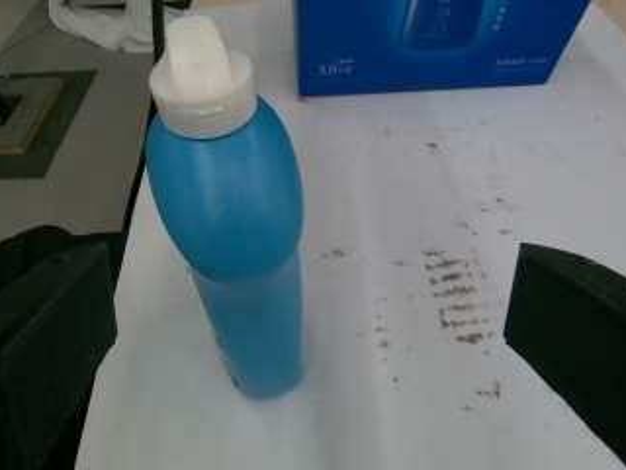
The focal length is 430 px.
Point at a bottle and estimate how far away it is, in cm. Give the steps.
Pixel: (222, 165)
Edge pixels: (164, 223), (299, 189)
Size in pixels = sqrt((299 - 164)^2 + (223 - 189)^2) = 139 px
Physical size ≈ 4.7 cm
Distance from the camera = focal length * physical size / size in pixels = 430 * 4.7 / 139 = 14.5 cm
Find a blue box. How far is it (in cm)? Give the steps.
Pixel: (380, 46)
Edge pixels: (298, 47), (564, 47)
Size in pixels = 564 - 298 = 266 px
Physical size ≈ 24.2 cm
Distance from the camera = focal length * physical size / size in pixels = 430 * 24.2 / 266 = 39.1 cm
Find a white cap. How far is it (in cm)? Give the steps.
Pixel: (202, 73)
Edge pixels: (149, 83), (250, 71)
Size in pixels = sqrt((250 - 149)^2 + (83 - 71)^2) = 102 px
Physical size ≈ 3.1 cm
Distance from the camera = focal length * physical size / size in pixels = 430 * 3.1 / 102 = 13.1 cm
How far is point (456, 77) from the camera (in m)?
0.407
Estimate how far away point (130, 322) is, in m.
0.290
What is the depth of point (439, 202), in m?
0.333
